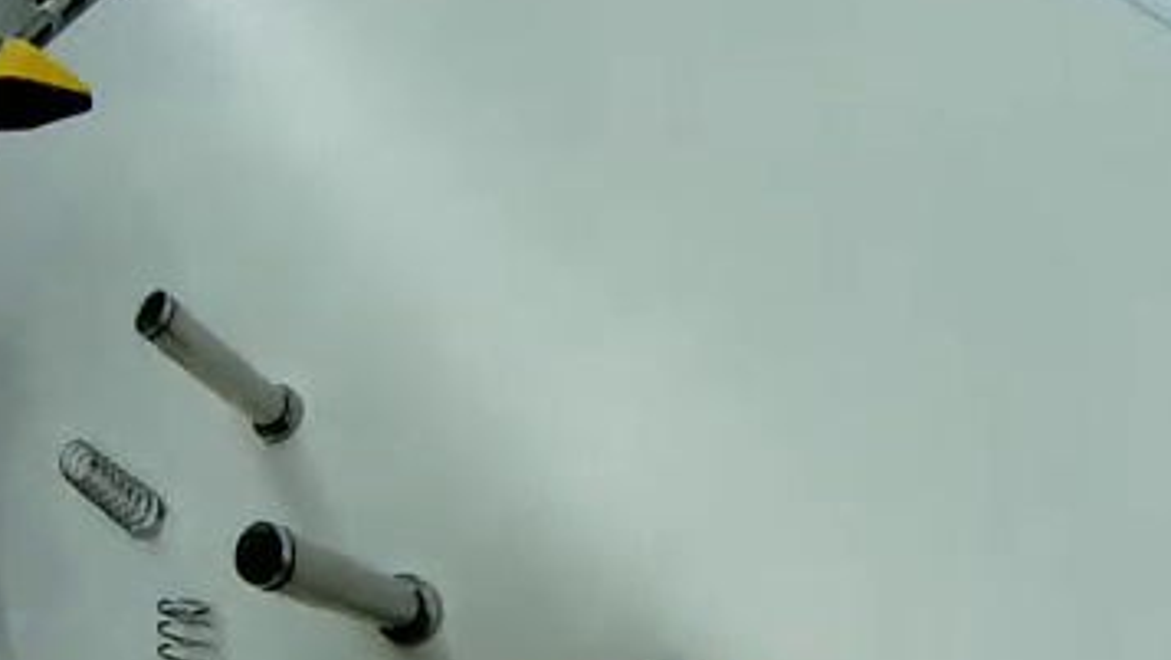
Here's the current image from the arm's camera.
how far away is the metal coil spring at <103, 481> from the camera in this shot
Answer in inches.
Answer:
6.6 inches
